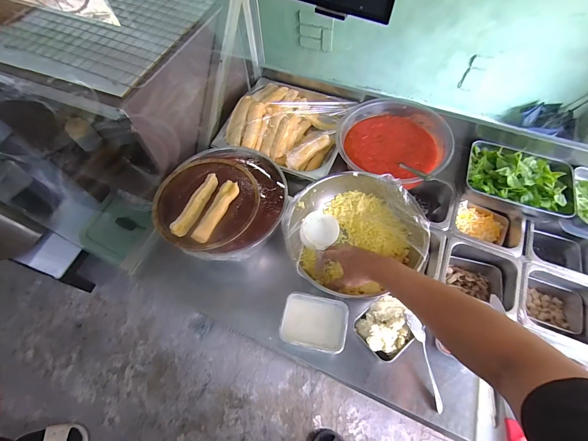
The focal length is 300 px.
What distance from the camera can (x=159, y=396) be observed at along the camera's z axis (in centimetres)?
129.1

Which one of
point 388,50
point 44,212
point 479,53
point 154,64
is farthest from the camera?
point 388,50

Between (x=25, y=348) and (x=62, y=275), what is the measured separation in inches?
15.02

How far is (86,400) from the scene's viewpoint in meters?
1.276

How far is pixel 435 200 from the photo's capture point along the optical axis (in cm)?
88.0

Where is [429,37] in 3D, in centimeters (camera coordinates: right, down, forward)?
(78.1, -105.5, 170.0)

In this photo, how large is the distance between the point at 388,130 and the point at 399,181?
21.2 centimetres

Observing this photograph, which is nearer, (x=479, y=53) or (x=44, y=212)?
(x=44, y=212)

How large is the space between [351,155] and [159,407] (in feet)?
4.294

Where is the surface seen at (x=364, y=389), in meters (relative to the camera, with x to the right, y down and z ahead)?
(0.147, 0.352, 0.615)

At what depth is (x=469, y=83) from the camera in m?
1.812

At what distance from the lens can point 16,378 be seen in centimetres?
128.4

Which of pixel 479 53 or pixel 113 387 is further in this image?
pixel 479 53

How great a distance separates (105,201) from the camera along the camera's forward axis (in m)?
1.332

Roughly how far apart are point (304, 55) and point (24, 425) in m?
2.519

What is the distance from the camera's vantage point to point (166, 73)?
0.967 meters

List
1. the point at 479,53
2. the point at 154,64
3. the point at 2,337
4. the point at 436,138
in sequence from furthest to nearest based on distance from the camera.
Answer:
the point at 479,53 > the point at 2,337 > the point at 436,138 > the point at 154,64

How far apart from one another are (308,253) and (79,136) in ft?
2.581

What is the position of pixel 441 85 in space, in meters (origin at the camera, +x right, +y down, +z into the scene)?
(0.950, -0.874, 1.902)

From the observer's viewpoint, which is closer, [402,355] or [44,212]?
[402,355]

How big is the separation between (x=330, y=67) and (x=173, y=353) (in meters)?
2.042

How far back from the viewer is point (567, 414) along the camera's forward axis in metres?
0.225

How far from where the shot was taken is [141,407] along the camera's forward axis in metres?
1.276
